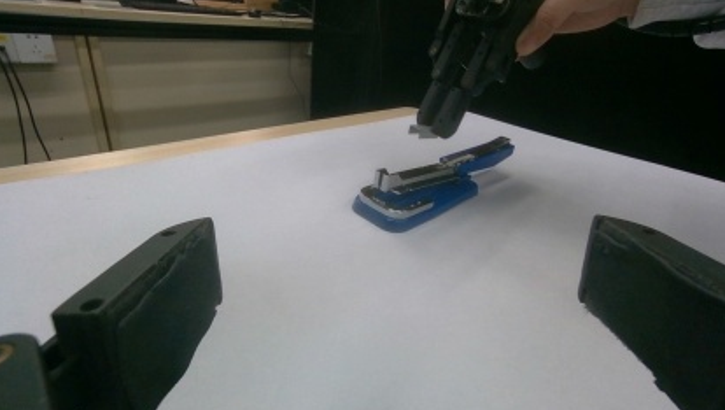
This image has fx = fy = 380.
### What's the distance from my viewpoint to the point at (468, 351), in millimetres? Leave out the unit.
203

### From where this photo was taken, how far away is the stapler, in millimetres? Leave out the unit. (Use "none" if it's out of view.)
331

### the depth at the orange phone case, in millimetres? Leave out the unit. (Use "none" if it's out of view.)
none

